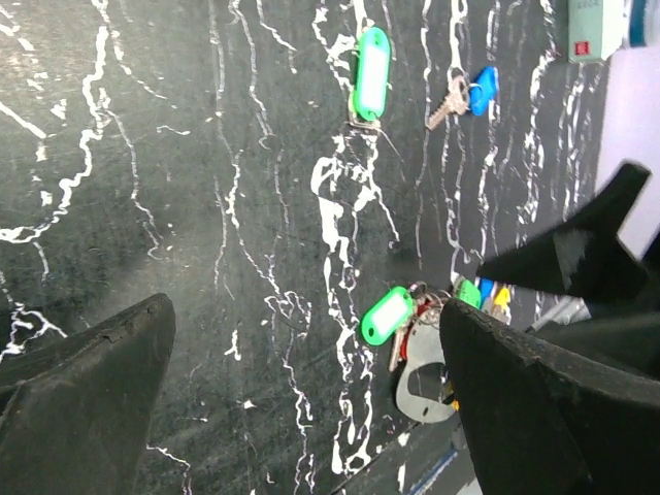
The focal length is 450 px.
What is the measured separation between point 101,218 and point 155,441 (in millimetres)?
99

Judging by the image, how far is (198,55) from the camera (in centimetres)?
17.4

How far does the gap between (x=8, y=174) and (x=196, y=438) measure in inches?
5.37

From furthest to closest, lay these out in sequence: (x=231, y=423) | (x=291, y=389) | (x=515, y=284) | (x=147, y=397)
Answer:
(x=515, y=284) → (x=291, y=389) → (x=231, y=423) → (x=147, y=397)

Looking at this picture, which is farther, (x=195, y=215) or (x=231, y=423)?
(x=231, y=423)

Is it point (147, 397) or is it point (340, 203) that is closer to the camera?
point (147, 397)

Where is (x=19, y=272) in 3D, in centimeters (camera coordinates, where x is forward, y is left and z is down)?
(14.0, 10.2, 0.8)

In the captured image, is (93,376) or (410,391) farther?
(410,391)

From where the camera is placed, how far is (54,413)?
0.08m

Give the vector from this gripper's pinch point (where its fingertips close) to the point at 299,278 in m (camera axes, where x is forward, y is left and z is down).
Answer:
(0.086, 0.008, -0.003)

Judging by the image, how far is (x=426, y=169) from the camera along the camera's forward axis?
30.6 cm

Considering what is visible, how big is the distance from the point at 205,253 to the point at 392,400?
19.9 centimetres

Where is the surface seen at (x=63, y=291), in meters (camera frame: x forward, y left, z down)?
(0.151, 0.093, 0.015)

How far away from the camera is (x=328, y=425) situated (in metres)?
0.27

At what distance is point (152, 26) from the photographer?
15.9 centimetres

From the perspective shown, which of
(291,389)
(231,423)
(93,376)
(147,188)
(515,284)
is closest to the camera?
(93,376)

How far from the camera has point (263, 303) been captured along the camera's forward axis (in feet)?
0.72

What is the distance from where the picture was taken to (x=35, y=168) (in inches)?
5.49

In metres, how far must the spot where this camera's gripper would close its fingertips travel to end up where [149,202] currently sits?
0.07

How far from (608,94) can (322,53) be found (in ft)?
1.78

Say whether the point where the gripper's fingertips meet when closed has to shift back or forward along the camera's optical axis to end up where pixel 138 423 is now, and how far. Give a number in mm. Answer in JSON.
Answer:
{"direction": "back", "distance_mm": 32}

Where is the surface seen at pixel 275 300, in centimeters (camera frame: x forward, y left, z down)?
(22.5, 2.8, 2.7)

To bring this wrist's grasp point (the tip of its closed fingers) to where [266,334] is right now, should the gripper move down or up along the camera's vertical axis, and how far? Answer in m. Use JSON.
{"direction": "down", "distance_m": 0.025}

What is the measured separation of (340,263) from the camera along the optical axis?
0.26 m

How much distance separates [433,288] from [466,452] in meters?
0.21

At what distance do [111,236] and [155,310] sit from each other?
0.05 meters

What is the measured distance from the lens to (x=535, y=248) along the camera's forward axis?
311 millimetres
